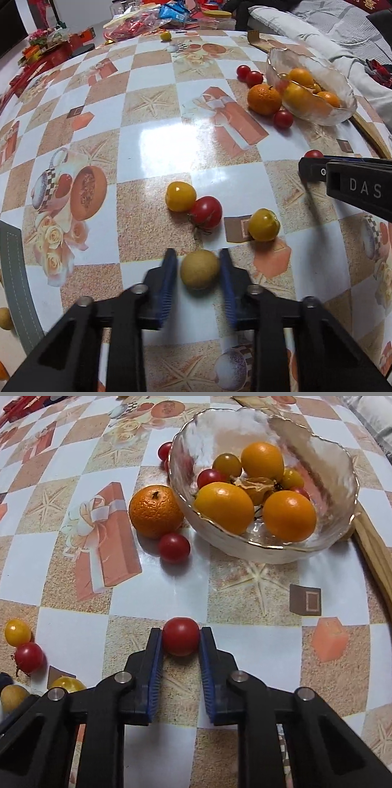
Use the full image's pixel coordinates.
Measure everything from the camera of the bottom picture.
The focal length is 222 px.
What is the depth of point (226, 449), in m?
0.156
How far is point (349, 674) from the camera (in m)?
0.109
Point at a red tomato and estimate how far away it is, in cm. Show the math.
Location: (180, 635)
Edge pixels: (162, 637), (200, 637)
Size in the image = 200 - 162 = 38 px
Actual size ~ 2.0 cm
Depth = focal length * actual size / size in the image = 222 * 2.0 / 38 = 11.7 cm
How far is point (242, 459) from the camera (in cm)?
14.6
